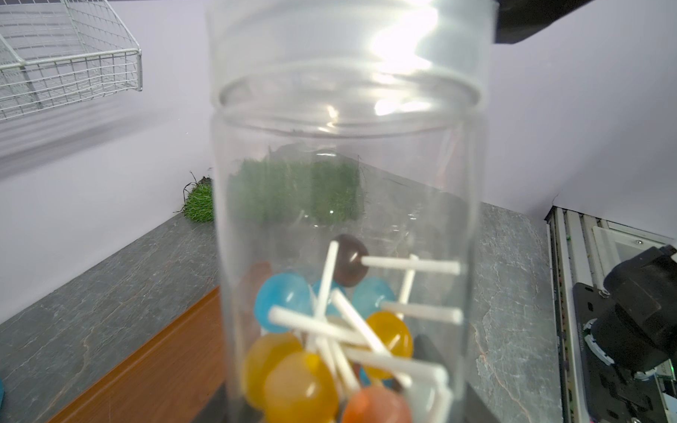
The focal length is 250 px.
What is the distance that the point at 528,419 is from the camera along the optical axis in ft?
0.94

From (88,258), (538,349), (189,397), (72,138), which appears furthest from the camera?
(88,258)

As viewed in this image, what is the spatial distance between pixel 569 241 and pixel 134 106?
0.88 m

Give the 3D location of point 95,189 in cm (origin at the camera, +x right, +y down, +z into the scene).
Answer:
(-43.0, -3.6, 44.0)

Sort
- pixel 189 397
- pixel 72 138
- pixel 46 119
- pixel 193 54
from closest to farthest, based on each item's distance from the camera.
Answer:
pixel 189 397 → pixel 46 119 → pixel 72 138 → pixel 193 54

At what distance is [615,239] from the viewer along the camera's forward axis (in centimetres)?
50.8

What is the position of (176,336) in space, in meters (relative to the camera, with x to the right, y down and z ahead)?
(-0.225, 0.162, 0.347)

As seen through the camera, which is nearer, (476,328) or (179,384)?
(179,384)

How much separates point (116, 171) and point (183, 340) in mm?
327

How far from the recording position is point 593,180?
52.4 cm

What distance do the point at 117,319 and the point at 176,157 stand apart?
311 millimetres

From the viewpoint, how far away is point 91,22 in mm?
357

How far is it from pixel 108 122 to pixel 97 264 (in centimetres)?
24.5

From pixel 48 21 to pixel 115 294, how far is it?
37.0 cm

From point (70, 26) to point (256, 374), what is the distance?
531 mm

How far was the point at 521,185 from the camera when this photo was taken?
1.928 feet

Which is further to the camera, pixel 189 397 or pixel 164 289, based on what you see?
pixel 164 289

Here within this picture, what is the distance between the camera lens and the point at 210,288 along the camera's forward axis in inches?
16.09

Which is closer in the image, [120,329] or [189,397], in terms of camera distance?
[189,397]

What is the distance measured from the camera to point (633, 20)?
0.40 m

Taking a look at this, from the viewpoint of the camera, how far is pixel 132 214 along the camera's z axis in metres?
0.50

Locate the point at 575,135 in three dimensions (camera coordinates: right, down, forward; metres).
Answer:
(0.470, -0.143, 0.498)

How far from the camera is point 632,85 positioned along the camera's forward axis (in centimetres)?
43.1
